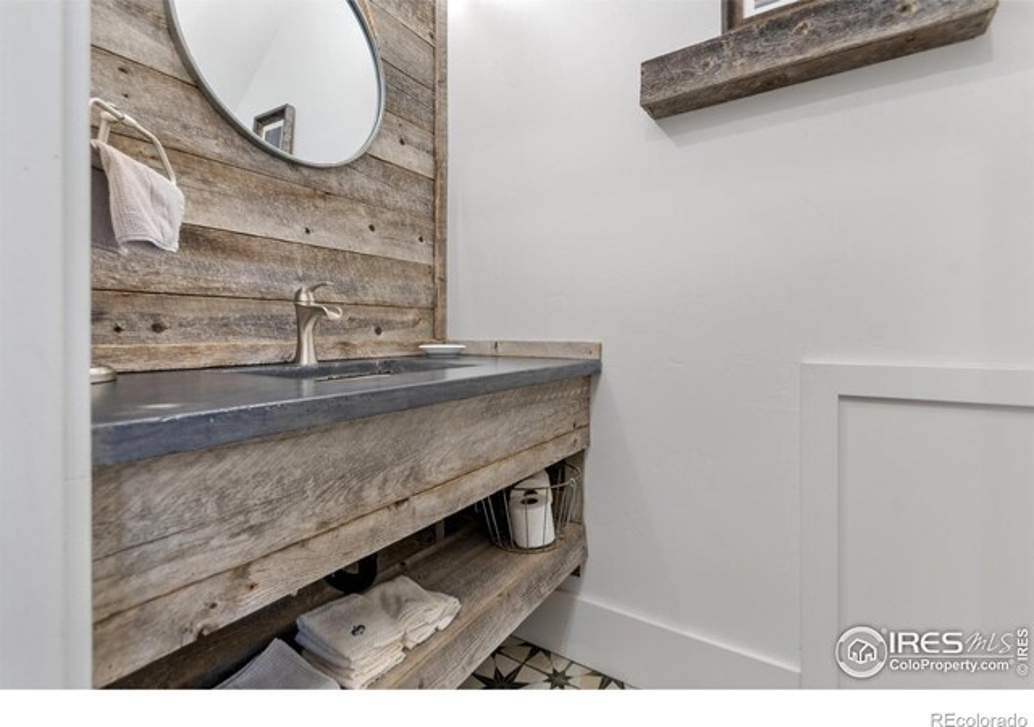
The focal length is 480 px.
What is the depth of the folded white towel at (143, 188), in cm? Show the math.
Edges: (92, 140), (176, 251)
Physical size ≈ 22.9 cm
Size in pixels = sqrt((176 - 92)^2 + (251 - 140)^2) = 139 px
Distance = focal length * physical size / size in pixels = 480 * 22.9 / 139 = 79.1 cm
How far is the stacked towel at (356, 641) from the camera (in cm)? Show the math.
Edges: (313, 665), (386, 613)
Physical size ≈ 16.6 cm
Size in pixels = sqrt((386 - 313)^2 + (665 - 613)^2) = 90 px
Distance = focal length * physical size / size in pixels = 480 * 16.6 / 90 = 88.5 cm
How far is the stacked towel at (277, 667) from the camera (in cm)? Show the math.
Edges: (214, 688), (340, 687)
Physical size ≈ 21.9 cm
Size in pixels = sqrt((340 - 214)^2 + (688 - 687)^2) = 126 px
Distance = focal length * physical size / size in pixels = 480 * 21.9 / 126 = 83.4 cm
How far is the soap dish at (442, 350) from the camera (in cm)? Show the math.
Edges: (417, 347), (465, 348)
Physical size ≈ 15.1 cm
Size in pixels = sqrt((465 - 417)^2 + (348 - 347)^2) = 48 px
Distance = focal length * physical size / size in pixels = 480 * 15.1 / 48 = 151.0 cm
